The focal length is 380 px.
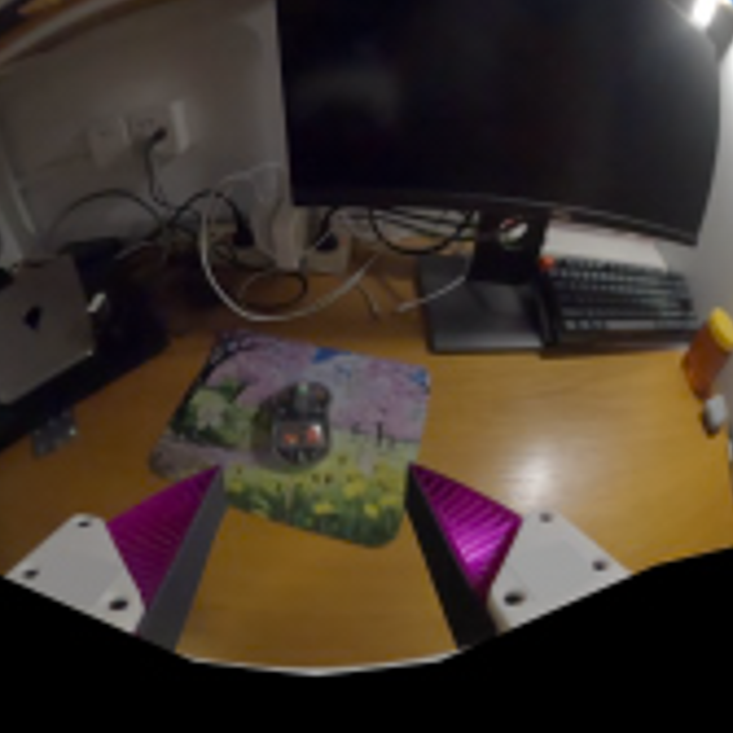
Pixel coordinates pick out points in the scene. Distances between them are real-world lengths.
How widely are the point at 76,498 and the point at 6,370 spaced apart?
0.215 m

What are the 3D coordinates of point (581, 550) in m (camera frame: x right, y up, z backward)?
(0.063, -0.053, -0.086)

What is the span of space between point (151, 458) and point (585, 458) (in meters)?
0.479

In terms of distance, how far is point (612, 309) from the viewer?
454 millimetres

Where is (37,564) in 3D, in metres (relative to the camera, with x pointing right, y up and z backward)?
(-0.084, -0.058, -0.061)

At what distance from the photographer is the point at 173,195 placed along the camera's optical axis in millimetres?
558

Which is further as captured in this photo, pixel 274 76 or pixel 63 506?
pixel 274 76

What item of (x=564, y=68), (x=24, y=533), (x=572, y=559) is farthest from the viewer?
(x=24, y=533)

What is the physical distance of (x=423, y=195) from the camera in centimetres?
33.3

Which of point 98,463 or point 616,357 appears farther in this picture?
point 616,357

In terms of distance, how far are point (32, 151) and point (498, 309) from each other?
864 millimetres

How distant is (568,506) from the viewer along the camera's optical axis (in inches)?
13.59

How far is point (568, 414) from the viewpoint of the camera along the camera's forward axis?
16.41 inches

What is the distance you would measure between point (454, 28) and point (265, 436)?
1.397 ft

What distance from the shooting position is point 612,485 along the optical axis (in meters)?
0.357

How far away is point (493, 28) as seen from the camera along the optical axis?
0.682ft

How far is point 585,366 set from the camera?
46.2cm

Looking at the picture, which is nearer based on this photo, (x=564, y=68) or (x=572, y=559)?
(x=572, y=559)

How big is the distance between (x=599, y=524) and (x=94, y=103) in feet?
3.005

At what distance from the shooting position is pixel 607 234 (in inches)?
22.98

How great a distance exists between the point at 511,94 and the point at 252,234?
1.329 feet

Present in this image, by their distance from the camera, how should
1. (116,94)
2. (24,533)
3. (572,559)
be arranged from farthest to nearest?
1. (116,94)
2. (24,533)
3. (572,559)

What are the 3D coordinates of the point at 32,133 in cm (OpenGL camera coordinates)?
(-60.0, 41.5, -39.0)
